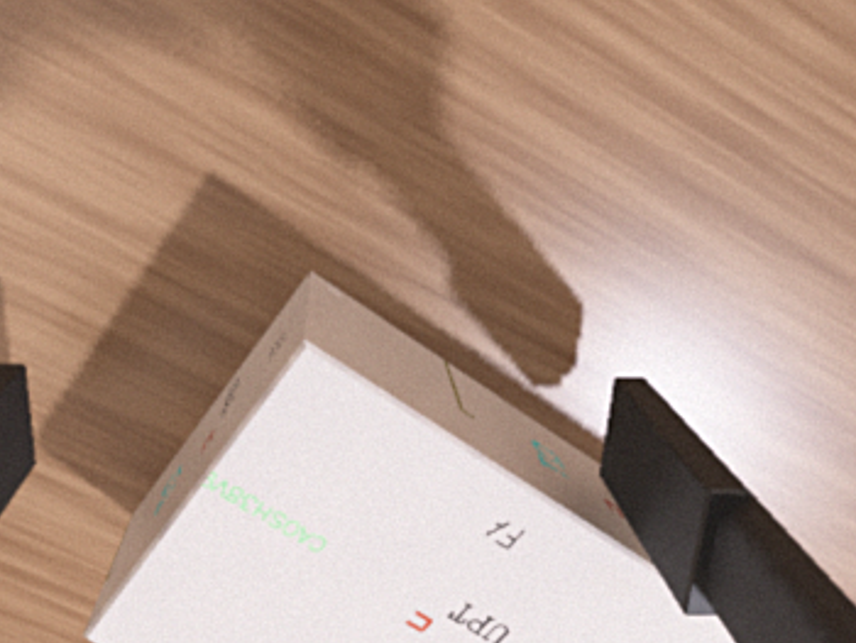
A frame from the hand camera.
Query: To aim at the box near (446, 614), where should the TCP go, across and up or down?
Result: 2.2 cm right, 2.8 cm down
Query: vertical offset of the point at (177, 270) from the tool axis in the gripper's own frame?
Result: 2.4 cm up
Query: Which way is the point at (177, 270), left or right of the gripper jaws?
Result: left
